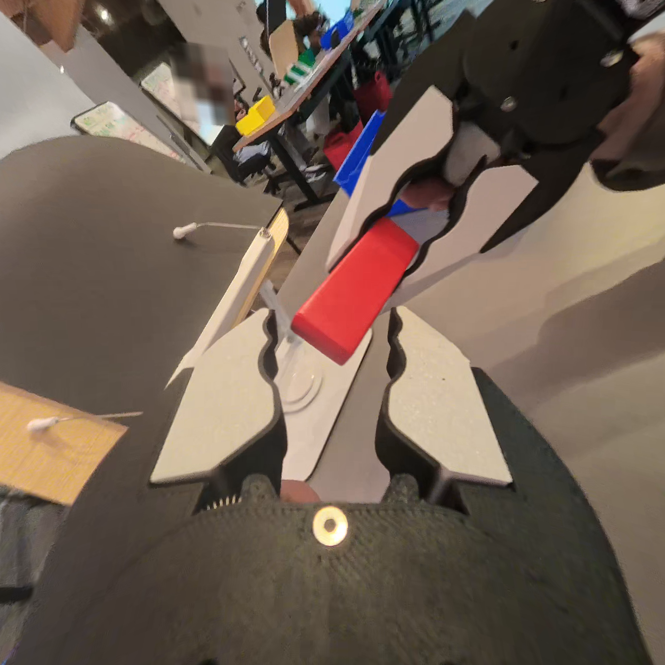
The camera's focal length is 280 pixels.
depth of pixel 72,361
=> Approximately 22.4 centimeters.
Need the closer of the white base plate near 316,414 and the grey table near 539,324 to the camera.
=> The grey table.
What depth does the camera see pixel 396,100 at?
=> That's 13.8 centimeters.
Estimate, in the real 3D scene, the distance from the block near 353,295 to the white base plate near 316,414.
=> They're about 25.5 centimeters apart.
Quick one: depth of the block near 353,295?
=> 12.8 centimeters from the camera.
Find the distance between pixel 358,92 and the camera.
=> 286.4 centimeters.
